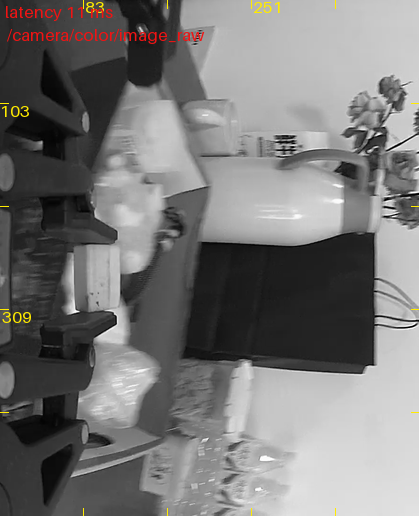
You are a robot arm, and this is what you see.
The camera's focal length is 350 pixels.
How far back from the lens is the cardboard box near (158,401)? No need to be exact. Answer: 0.37 metres
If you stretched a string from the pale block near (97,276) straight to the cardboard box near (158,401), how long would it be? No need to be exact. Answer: 0.29 metres
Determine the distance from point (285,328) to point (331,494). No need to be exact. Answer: 0.33 metres
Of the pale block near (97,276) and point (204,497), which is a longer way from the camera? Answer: point (204,497)
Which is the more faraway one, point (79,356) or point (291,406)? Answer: point (291,406)
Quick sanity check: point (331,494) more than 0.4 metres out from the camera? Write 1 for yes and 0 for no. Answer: 1
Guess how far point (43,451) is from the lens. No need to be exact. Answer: 0.06 metres
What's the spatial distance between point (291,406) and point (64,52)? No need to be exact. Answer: 0.63 metres
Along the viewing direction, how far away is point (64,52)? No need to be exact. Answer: 0.26 metres
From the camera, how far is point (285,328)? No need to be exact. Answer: 0.54 metres
